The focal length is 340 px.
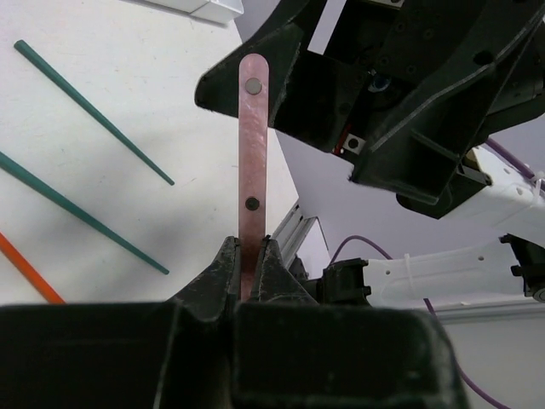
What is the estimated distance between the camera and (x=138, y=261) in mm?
321

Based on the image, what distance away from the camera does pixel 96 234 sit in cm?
28.8

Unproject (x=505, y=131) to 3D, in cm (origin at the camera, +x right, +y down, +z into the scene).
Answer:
(43.3, -13.7, 59.8)

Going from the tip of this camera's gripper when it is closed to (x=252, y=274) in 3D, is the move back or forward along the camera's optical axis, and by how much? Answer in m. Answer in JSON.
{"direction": "back", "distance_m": 0.051}

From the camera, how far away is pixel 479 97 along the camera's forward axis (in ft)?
0.479

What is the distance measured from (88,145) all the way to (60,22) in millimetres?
116

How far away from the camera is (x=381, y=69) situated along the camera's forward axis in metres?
0.178

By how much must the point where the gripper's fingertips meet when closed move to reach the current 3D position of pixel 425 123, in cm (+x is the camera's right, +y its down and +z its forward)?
(6.8, -5.0, -1.8)

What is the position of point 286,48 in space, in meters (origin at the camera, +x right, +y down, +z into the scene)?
(0.010, -0.081, 0.170)

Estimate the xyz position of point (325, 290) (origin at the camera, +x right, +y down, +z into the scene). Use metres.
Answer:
(0.095, 0.132, 0.531)

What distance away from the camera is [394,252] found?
0.814 m

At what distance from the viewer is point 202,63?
51.9 centimetres

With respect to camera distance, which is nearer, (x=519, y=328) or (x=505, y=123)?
(x=505, y=123)

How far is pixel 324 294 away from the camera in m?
0.532

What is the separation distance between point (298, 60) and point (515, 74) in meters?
0.141

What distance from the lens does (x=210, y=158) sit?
0.479 metres

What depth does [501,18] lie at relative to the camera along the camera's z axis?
0.451 feet

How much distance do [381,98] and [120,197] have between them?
0.817 feet

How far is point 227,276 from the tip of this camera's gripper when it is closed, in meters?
0.053

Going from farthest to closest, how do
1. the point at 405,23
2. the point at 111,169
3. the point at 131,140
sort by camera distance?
the point at 131,140 → the point at 111,169 → the point at 405,23

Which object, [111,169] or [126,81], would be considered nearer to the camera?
[111,169]

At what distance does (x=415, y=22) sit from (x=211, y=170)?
0.345 meters

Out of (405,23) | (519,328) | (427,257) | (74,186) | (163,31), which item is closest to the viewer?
(405,23)

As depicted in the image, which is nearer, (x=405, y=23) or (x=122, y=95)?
(x=405, y=23)

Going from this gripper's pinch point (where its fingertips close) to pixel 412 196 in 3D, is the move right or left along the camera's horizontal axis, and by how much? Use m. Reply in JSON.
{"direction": "right", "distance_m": 0.072}

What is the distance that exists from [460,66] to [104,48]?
0.343 m

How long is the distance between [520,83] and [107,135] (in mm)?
336
